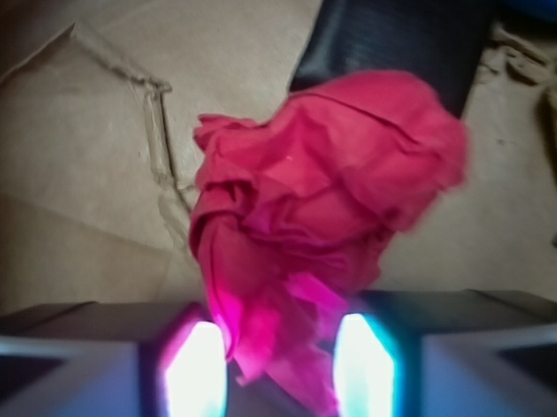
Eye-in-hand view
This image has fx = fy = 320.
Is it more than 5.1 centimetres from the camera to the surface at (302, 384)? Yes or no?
yes

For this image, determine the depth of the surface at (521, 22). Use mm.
approx. 89 millimetres

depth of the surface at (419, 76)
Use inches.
approx. 2.8 inches

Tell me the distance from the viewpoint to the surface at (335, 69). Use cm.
approx. 7.1 centimetres

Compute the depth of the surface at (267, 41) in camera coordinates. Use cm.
approx. 9.0 centimetres

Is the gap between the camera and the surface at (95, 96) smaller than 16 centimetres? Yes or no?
yes

